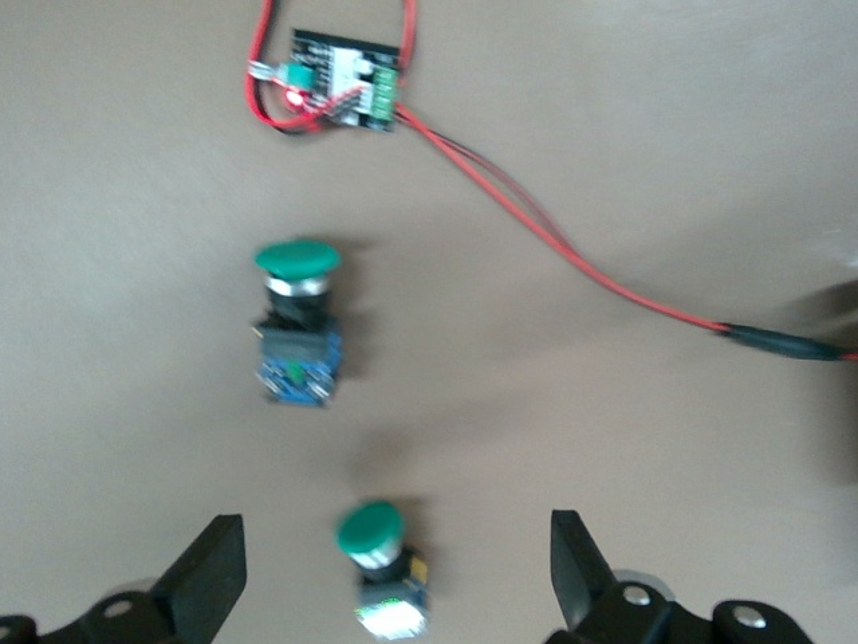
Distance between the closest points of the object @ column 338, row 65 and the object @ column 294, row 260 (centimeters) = 5.6 centimetres
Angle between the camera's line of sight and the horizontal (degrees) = 70°
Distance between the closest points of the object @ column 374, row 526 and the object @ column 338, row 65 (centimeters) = 20.6 centimetres
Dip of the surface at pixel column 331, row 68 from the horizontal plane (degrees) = 3°
